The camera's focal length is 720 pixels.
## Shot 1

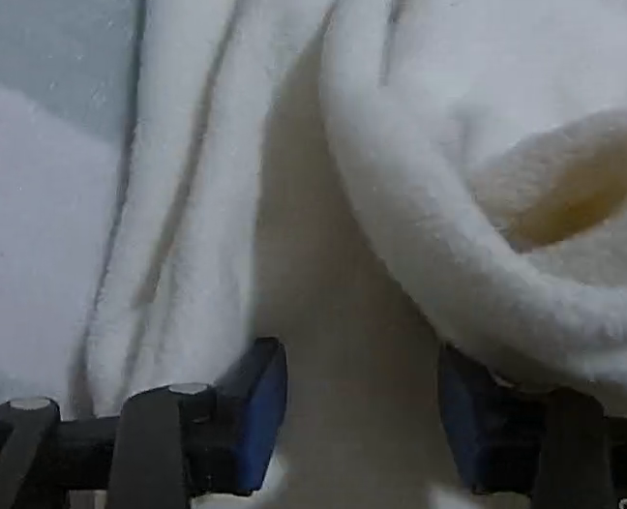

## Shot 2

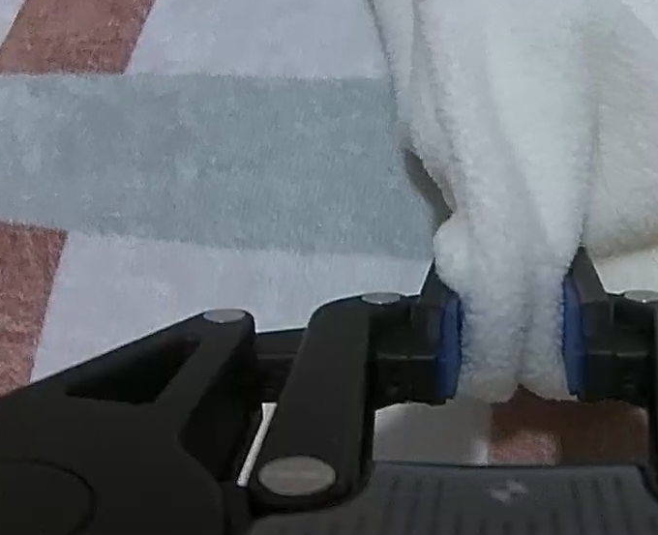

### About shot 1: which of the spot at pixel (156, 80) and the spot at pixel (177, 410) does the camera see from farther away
My answer is the spot at pixel (156, 80).

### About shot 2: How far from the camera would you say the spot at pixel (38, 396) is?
Roughly 8.0 cm.

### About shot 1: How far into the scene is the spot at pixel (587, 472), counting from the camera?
7.9 cm, roughly.

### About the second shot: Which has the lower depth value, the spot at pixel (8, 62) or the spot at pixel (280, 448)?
The nearer one is the spot at pixel (280, 448).

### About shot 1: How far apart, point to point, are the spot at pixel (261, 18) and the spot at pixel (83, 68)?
About 5.1 cm, straight-line.

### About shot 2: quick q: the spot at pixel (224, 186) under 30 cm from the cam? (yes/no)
Yes

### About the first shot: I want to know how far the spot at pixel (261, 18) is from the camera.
The spot at pixel (261, 18) sits about 17.9 cm away.

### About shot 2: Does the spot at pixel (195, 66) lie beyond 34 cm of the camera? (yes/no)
No

